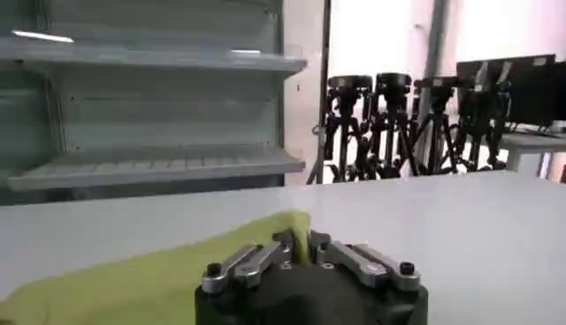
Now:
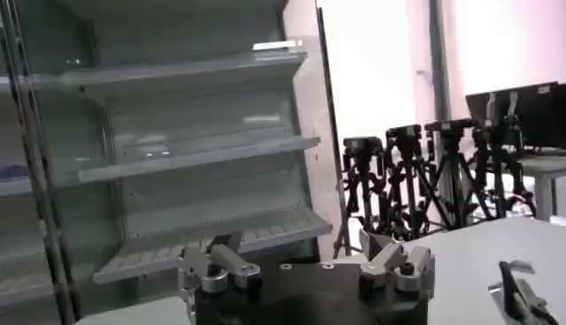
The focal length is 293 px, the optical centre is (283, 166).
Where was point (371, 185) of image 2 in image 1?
[351, 131]
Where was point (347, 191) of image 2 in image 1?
[325, 133]
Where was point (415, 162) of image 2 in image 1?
[399, 115]
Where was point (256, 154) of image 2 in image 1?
[230, 65]
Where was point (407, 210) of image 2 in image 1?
[382, 165]
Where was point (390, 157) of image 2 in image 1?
[377, 103]
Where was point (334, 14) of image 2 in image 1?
out of view
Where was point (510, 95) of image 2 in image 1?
[503, 65]
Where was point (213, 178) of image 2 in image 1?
[176, 97]
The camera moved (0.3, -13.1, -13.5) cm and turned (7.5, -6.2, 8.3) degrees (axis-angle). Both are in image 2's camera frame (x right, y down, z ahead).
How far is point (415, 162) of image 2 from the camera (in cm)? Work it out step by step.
Match in image 1: (399, 115)
Lens distortion: small
With the camera's turn undone = (399, 115) rotated by (-7.5, 6.2, -8.3) degrees = (429, 133)
Shift in y = 133 - 162 = -29 px
Pixels from centre = 133 - 166 = -33 px
Depth = (focal length * move down - pixels from centre * move ahead) / shift = (293 * (-13.1) - (-33) * (-13.5)) / (-29) = (-3838.3 - 445.5) / (-29) = -4283.8 / (-29) = 147.7 cm
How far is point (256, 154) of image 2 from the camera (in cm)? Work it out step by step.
Match in image 1: (230, 65)
Lens distortion: small
With the camera's turn undone = (230, 65) rotated by (-7.5, 6.2, -8.3) degrees = (253, 113)
Shift in y = 113 - 154 = -41 px
Pixels from centre = 113 - 166 = -53 px
Depth = (focal length * move down - pixels from centre * move ahead) / shift = (293 * (-13.1) - (-53) * (-13.5)) / (-41) = (-3838.3 - 715.5) / (-41) = -4553.8 / (-41) = 111.1 cm
